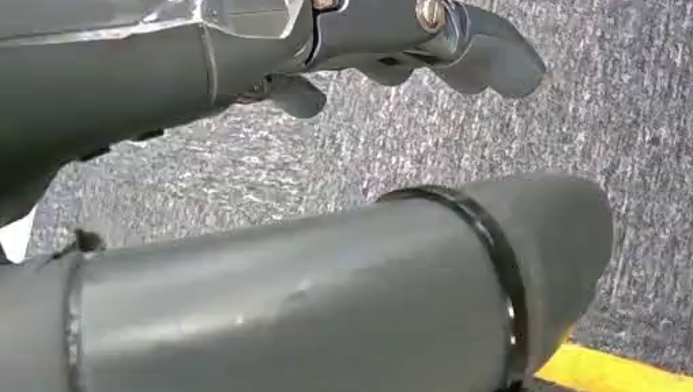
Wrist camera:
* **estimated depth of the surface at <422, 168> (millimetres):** 702
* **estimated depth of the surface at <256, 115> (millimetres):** 857
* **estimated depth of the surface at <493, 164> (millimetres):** 656
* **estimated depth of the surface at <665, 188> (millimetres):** 554
